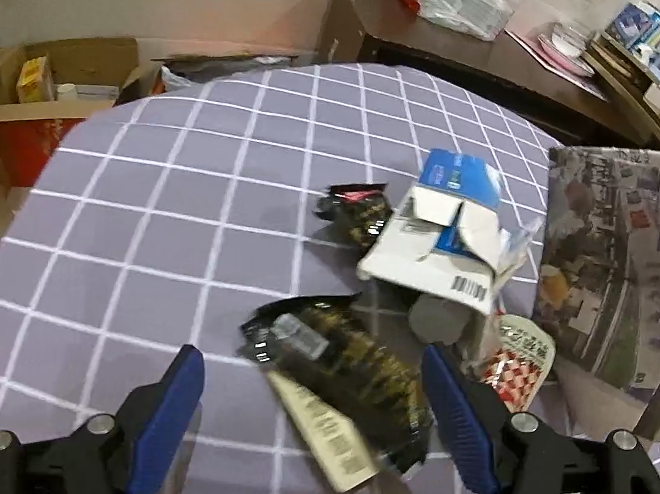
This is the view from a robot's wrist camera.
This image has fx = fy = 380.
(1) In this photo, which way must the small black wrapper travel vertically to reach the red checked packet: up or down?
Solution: down
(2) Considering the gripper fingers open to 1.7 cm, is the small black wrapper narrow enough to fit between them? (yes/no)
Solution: No
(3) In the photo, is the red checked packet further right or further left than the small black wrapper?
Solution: right
